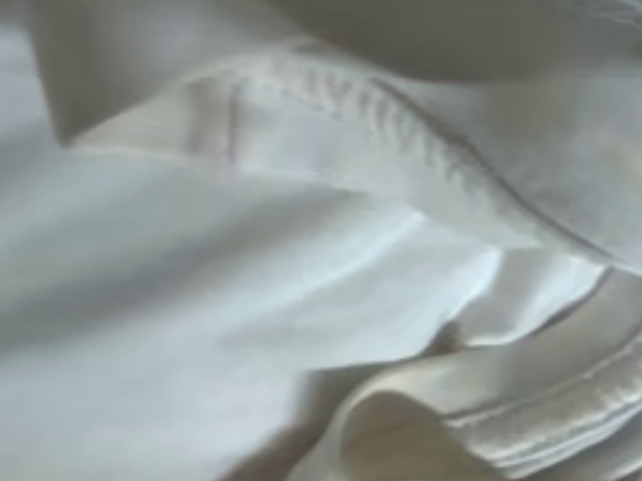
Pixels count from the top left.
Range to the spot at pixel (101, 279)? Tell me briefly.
The depth is 15.3 cm.
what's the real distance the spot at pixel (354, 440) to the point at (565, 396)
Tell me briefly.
About 3.8 cm, straight-line.
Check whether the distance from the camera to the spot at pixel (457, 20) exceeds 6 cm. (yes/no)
yes
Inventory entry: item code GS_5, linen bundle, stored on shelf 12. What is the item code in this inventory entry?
GS_5
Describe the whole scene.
The view is a blurry close-up filled with pale, whitish fabric. The material is loosely folded and creased, with stitched seams along some of its edges and soft grey shadows between the folds.
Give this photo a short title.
Folds of pale fabric
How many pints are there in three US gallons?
There are 24 US pints in three US gallons.
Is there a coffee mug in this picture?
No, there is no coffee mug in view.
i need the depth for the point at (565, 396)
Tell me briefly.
15.4 cm from the camera.
